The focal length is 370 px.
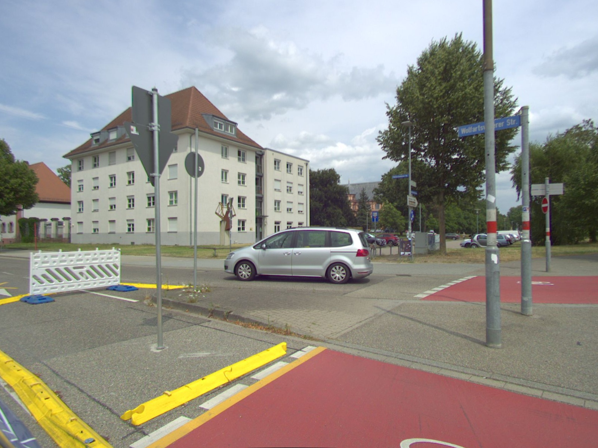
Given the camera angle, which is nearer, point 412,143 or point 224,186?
point 412,143

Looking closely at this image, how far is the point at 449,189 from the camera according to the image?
70.6 ft

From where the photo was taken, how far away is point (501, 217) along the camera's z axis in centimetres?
465

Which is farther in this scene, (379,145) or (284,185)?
(284,185)

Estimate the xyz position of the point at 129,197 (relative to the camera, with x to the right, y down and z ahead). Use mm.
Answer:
(-19631, -2947, 42812)

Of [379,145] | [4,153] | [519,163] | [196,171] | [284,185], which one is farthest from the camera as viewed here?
[284,185]

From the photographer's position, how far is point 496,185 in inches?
181

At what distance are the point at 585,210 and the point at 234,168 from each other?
33.5 meters

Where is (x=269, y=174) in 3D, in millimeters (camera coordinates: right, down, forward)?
(-3869, -6230, 48580)

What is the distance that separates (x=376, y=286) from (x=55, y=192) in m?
71.2

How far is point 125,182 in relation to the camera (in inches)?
1698

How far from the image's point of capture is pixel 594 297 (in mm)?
8164

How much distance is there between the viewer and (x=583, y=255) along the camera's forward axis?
21.7m

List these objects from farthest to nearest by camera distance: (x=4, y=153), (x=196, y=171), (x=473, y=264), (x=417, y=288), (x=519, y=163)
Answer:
1. (x=519, y=163)
2. (x=4, y=153)
3. (x=473, y=264)
4. (x=417, y=288)
5. (x=196, y=171)

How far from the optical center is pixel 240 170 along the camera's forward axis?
144 ft

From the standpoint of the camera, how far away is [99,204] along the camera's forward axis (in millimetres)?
45998

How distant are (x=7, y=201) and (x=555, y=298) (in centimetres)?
4105

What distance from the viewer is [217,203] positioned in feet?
133

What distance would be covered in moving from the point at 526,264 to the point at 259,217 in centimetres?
3360

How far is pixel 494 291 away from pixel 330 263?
13.9 ft

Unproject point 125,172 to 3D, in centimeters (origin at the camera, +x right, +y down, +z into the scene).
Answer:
(-2026, -588, 4319)

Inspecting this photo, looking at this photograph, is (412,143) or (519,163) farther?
(519,163)

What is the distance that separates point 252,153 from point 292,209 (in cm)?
1080
